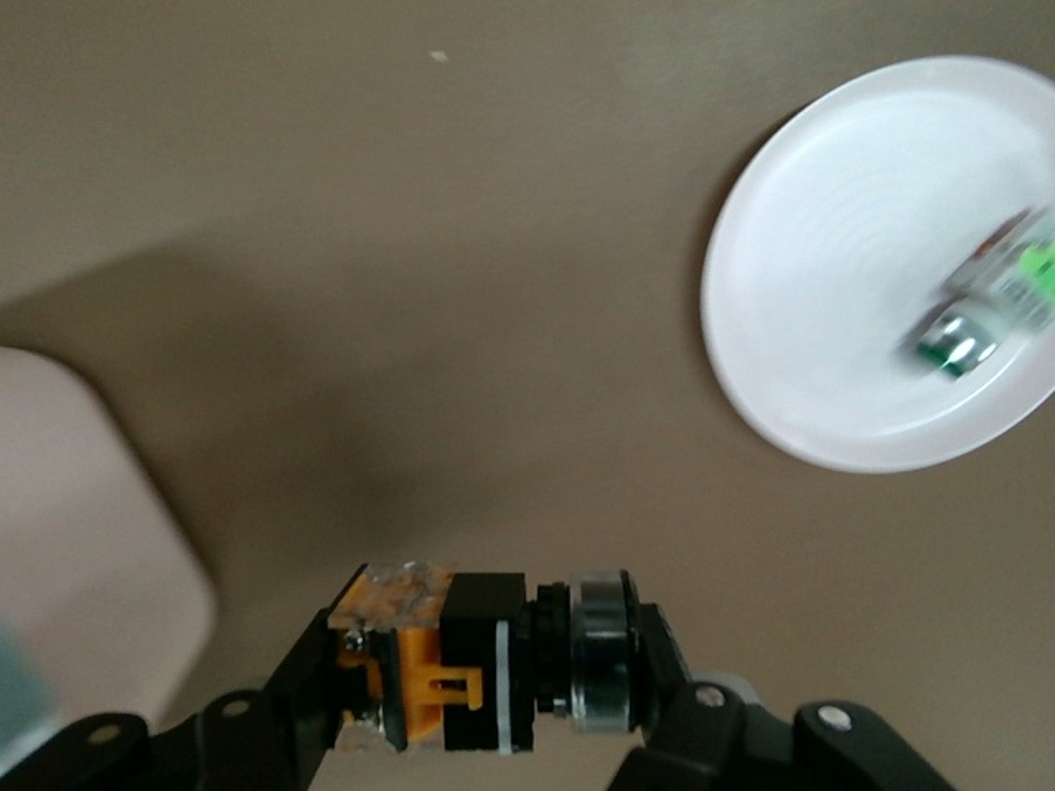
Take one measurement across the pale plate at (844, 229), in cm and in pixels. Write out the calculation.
Real size: about 18.4 cm
Opposite edges: (878, 71), (878, 472)
Apparent size = 472 - 71 = 401 px
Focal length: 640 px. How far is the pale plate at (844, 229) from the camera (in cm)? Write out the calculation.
Depth = focal length * real size / apparent size = 640 * 18.4 / 401 = 29.4 cm
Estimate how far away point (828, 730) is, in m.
0.099
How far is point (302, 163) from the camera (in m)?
0.295
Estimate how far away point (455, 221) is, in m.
0.301
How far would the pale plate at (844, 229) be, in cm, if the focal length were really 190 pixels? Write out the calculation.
Depth = focal length * real size / apparent size = 190 * 18.4 / 401 = 8.7 cm
